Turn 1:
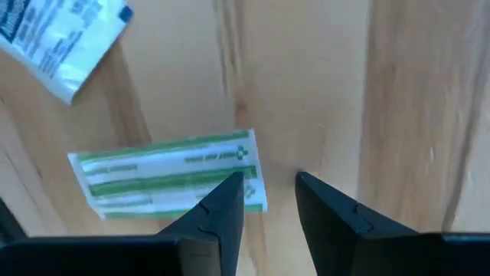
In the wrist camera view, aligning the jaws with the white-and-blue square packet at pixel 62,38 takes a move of 3 in left and 2 in up.
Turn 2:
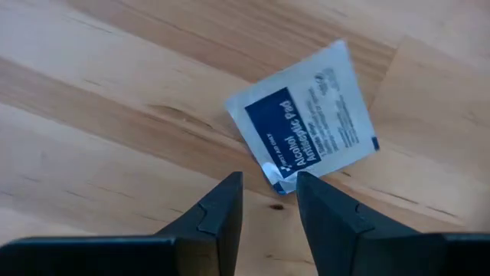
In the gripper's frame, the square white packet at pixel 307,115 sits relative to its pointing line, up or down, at 1 in up.
